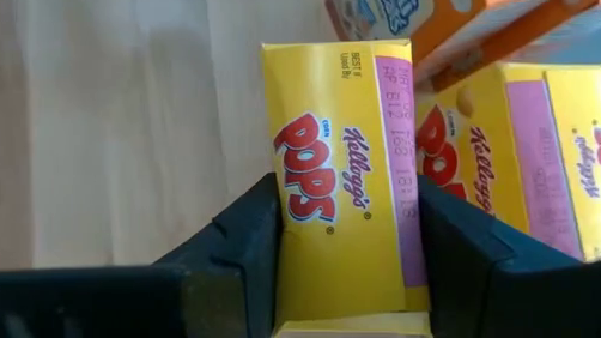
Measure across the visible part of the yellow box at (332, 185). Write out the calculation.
Real span ≈ 3.0 cm
Edge pixels: (279, 188), (415, 181)
Apparent span = √((415 − 279)² + (188 − 181)²) = 136 px
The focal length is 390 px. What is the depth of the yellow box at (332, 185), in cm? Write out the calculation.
Distance from the camera = focal length × real span ÷ apparent span = 390 × 3.0 ÷ 136 = 8.6 cm
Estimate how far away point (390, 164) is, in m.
0.09
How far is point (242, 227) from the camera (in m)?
0.07
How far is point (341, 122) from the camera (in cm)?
8.6
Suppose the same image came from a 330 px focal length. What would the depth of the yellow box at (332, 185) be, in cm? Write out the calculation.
Distance from the camera = focal length × real span ÷ apparent span = 330 × 3.0 ÷ 136 = 7.3 cm
